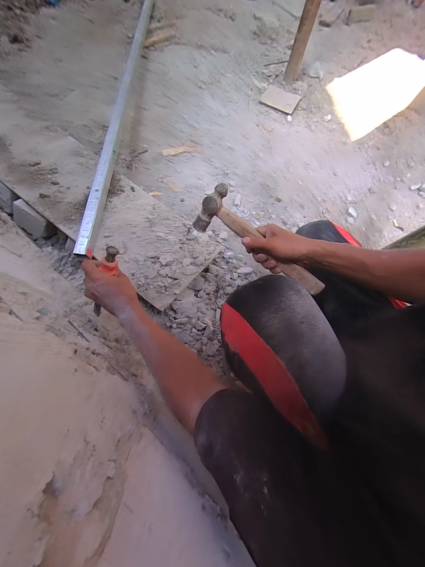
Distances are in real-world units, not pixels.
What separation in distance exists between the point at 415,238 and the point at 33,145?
124.2cm

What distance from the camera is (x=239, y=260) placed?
76.9cm

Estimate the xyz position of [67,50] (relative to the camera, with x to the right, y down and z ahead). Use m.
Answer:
(-0.746, -1.197, 1.069)

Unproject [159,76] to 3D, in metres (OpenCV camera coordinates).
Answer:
(-0.266, -1.031, 1.037)

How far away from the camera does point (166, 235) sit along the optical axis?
2.186 ft

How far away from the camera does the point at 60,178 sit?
68.7cm

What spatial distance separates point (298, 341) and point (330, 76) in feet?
4.838

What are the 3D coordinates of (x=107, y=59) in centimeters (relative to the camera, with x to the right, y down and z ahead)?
(-52.9, -112.9, 104.8)

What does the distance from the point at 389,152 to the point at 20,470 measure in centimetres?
145.5

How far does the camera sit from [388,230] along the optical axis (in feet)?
2.767

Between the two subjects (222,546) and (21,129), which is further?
(21,129)

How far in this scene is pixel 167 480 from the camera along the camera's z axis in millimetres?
223

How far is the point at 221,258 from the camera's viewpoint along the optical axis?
2.530 ft

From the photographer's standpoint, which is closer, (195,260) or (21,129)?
(195,260)

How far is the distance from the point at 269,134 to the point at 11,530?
1.223m

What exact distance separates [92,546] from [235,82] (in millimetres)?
1499

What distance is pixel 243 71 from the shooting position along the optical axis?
1090 millimetres

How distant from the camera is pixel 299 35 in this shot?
2.852ft

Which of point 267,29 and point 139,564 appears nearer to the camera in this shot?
point 139,564

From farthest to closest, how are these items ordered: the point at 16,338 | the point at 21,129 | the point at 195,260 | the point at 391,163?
1. the point at 391,163
2. the point at 21,129
3. the point at 195,260
4. the point at 16,338

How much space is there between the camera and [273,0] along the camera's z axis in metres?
1.344

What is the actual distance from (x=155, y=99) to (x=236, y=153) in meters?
0.489

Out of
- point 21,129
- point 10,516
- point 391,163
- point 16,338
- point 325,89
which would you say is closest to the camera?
point 10,516
